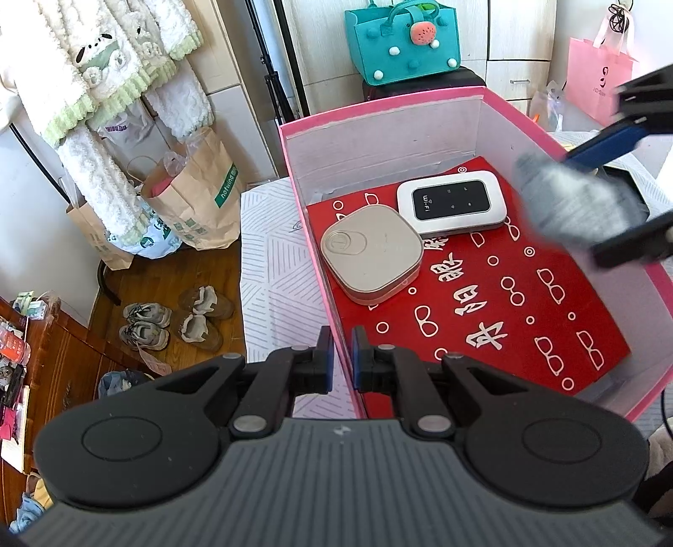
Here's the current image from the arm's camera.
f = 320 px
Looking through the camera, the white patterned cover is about 27.4 cm away.
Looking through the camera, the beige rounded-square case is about 24.8 cm away.
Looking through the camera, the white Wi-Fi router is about 27.4 cm away.
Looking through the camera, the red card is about 23.3 cm away.
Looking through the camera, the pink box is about 26.0 cm away.
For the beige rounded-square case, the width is 7.6 cm.
